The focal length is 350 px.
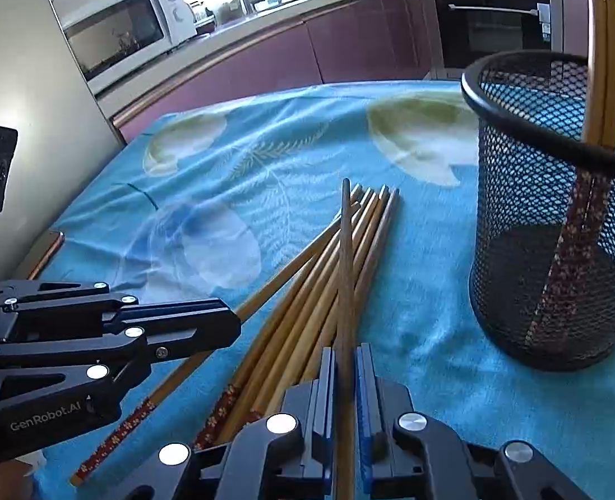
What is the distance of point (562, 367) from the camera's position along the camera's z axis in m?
0.101

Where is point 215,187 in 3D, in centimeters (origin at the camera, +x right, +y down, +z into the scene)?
(-7.6, -5.2, 27.5)

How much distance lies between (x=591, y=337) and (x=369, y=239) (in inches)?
4.54

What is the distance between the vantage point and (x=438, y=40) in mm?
1849

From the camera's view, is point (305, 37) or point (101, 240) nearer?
point (101, 240)

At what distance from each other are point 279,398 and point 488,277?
93mm

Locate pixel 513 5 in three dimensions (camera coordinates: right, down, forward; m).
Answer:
(1.176, -1.514, 1.402)

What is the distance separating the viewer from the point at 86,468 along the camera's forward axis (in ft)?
0.388

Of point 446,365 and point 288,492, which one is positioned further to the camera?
point 446,365

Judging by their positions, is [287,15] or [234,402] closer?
[234,402]

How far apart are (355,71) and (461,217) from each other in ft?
4.330

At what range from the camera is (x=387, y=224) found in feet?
0.605

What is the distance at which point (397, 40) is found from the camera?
5.210 ft

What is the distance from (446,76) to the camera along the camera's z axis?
2034 millimetres

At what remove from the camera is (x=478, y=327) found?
129mm

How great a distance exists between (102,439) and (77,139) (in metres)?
0.475

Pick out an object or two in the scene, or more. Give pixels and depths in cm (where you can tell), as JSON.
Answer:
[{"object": "microwave", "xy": [127, 28], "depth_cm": 67.8}, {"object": "black mesh cup", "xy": [591, 221]}]

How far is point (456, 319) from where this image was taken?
0.135m
